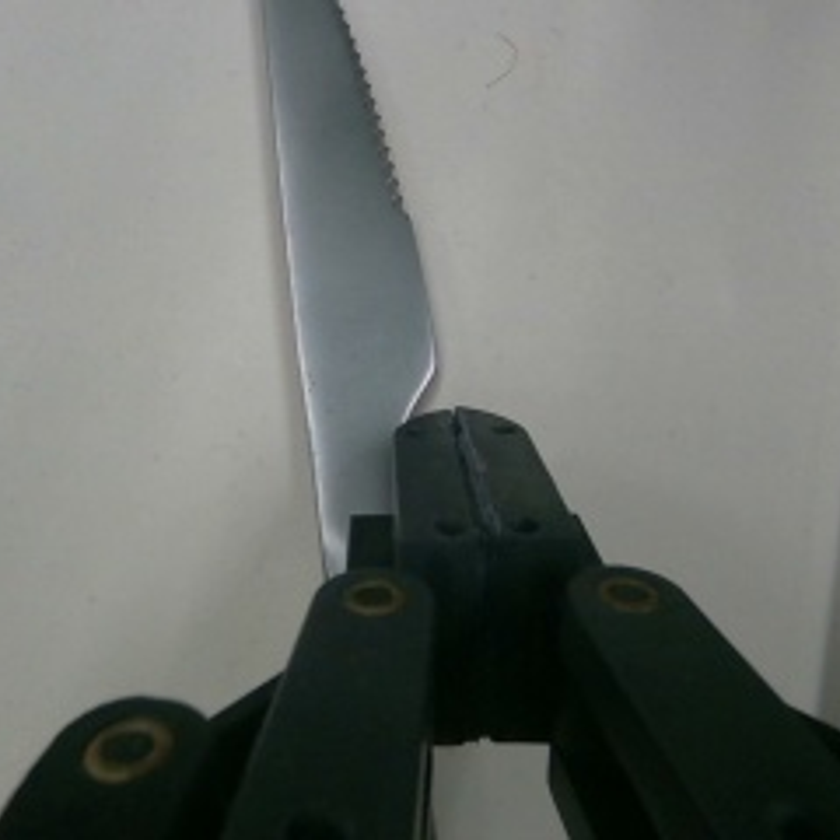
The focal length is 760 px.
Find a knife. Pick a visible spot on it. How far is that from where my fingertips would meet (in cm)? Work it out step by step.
Where the fingertips would meet: pixel (456, 470), depth ≈ 11.4 cm
Knife: pixel (362, 323), depth ≈ 12.2 cm
Ahead = object depth - fingertip depth = 12.2 - 11.4 = 0.8 cm
Right of the fingertips ≈ -1.4 cm
Down from the fingertips ≈ -2.3 cm
Straight-line distance = √(ahead² + right² + down²) = √(0.8² + (-1.4)² + (-2.3)²) = 2.8 cm
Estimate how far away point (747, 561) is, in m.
0.12
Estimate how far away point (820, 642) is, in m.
0.12
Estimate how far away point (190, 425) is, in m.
0.12
